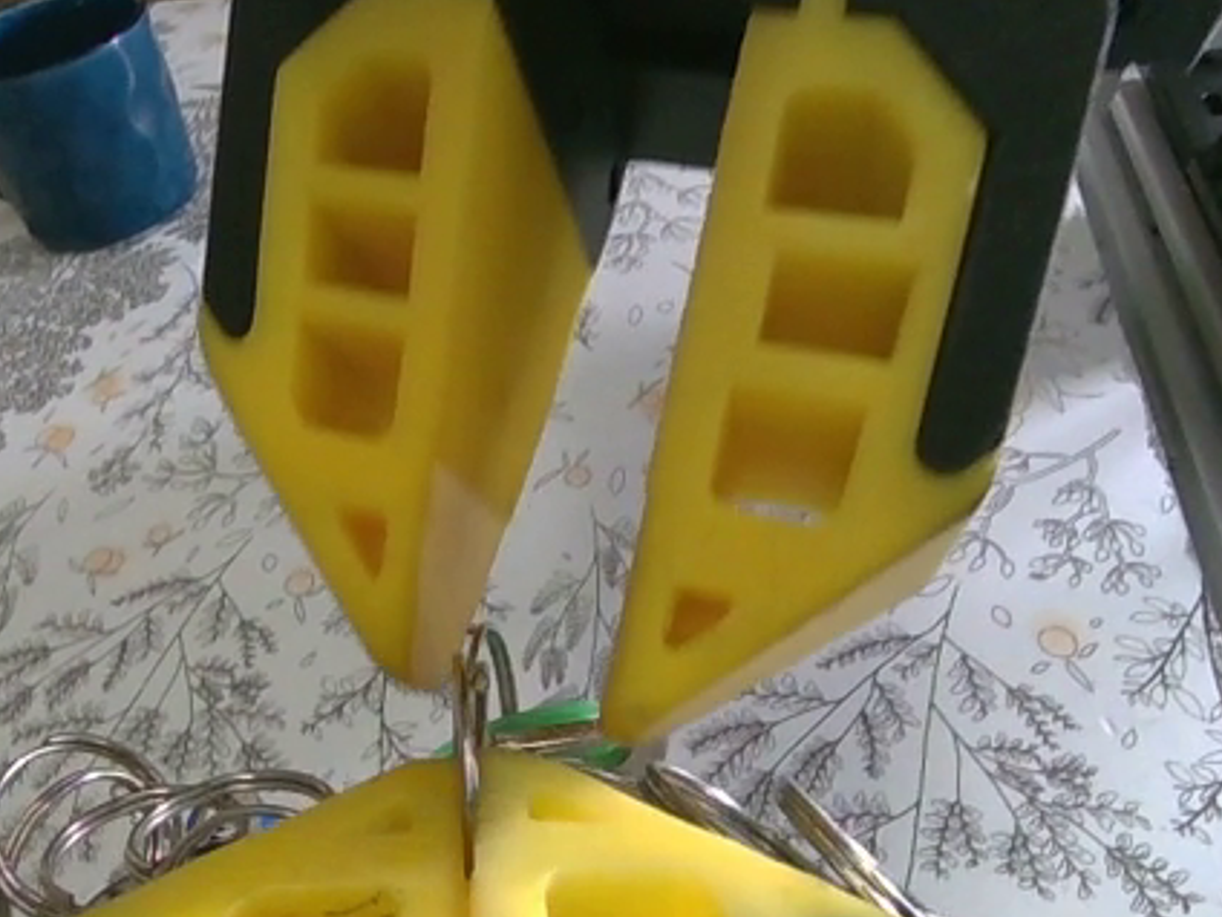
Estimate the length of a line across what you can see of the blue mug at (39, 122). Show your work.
True span ≈ 11.1 cm
Endpoints: (1, 12), (83, 249)
Span in pixels = sqrt((83 - 1)^2 + (249 - 12)^2) = 251 px
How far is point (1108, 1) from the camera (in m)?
0.081
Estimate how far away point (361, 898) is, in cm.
7.1
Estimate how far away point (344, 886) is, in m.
0.072
